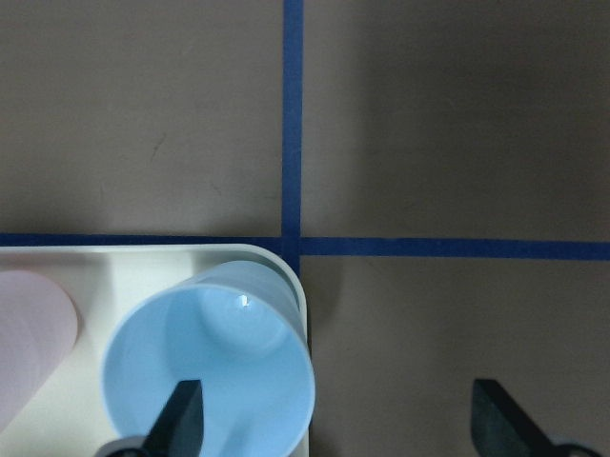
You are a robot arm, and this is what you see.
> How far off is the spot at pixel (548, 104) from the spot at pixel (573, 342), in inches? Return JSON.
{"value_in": 5.0}
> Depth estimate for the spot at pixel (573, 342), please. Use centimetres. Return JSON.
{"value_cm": 23.9}
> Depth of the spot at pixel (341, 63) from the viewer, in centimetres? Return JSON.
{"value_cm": 21.7}
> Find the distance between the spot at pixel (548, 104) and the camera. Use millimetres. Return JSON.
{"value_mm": 218}
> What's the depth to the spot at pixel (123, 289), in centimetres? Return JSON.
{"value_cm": 23.7}
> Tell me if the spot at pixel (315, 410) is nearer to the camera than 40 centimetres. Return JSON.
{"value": true}
